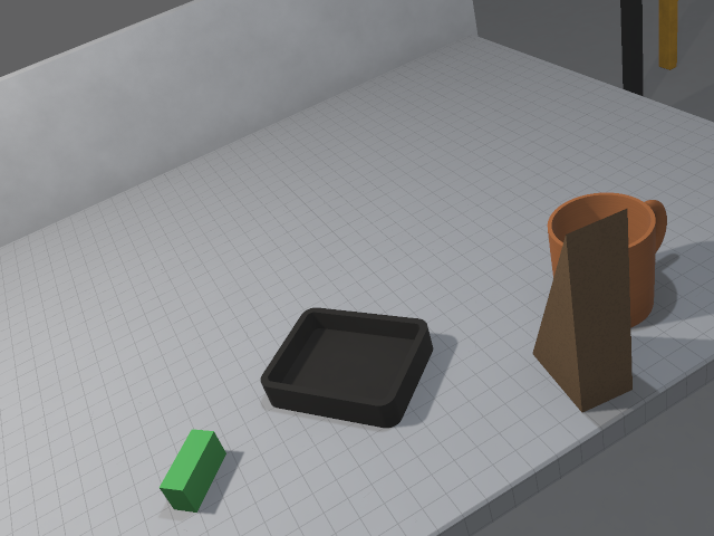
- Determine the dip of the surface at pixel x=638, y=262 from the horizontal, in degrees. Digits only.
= 90
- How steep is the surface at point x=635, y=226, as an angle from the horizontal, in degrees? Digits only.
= 90
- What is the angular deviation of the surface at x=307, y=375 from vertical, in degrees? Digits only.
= 90
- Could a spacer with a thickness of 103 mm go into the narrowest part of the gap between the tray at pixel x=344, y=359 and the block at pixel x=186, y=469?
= no
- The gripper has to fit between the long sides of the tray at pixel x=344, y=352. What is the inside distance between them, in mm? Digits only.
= 91
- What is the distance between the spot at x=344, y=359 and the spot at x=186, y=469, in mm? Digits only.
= 173
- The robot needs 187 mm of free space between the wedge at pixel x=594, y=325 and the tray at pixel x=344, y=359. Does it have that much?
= no
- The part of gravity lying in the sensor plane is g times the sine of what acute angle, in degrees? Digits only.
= 54
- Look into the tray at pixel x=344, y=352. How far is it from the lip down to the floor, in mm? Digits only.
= 22
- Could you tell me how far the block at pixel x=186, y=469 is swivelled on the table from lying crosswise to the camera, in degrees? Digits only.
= 73
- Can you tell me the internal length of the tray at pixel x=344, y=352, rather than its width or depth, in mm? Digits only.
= 118
